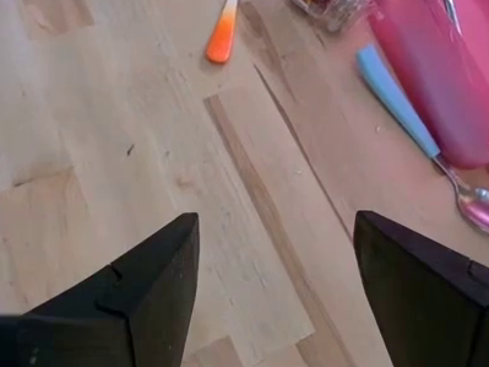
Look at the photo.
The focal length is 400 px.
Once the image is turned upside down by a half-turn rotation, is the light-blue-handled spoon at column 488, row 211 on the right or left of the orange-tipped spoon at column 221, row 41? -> Left.
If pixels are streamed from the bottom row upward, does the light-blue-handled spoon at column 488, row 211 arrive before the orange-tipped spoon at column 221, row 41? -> Yes.
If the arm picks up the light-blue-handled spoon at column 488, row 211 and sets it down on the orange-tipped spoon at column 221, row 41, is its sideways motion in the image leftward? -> Yes.
